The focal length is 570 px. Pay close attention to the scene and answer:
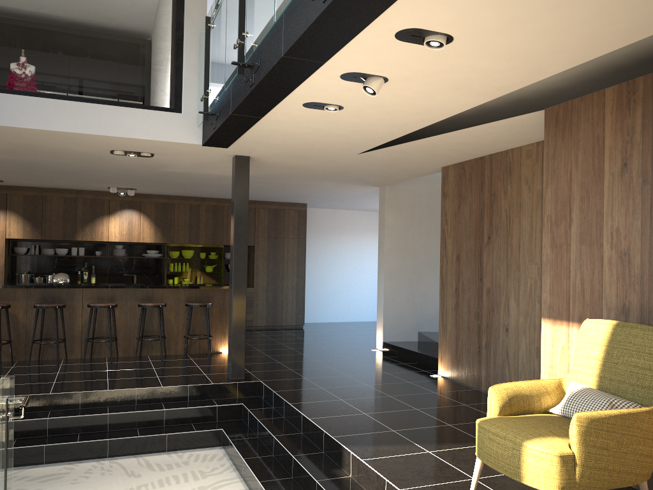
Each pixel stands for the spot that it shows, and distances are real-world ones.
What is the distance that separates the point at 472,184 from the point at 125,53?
2309cm

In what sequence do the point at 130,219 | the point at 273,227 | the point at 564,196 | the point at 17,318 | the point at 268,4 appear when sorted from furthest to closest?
the point at 273,227, the point at 130,219, the point at 17,318, the point at 564,196, the point at 268,4

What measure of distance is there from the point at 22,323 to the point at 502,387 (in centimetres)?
669

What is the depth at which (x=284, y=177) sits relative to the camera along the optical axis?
28.1 ft

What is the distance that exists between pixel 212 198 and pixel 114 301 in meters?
3.92

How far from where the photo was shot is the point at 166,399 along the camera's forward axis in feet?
20.8

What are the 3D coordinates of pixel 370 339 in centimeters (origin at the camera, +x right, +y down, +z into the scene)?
(82, 162, 1063)

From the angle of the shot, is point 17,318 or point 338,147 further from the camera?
point 17,318

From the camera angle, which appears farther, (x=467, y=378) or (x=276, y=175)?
(x=276, y=175)

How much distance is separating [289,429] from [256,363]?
2.48 m

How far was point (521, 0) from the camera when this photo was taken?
268 centimetres

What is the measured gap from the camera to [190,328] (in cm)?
854

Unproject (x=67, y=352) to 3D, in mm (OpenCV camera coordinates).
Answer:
(-3622, 1396, 7920)

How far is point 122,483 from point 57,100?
374 cm

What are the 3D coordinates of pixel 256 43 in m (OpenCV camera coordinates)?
(-0.48, -1.41, 3.82)

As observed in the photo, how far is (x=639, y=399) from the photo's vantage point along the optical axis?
3298 millimetres

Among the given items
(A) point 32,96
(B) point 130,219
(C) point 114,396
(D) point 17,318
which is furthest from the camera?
(B) point 130,219

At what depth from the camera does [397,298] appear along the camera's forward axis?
9.26m

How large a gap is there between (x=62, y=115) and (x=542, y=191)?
4882 mm

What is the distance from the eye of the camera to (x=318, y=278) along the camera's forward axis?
1334cm

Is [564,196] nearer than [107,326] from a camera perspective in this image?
Yes

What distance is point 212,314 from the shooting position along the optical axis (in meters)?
8.66

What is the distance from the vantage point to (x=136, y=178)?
9.02 metres
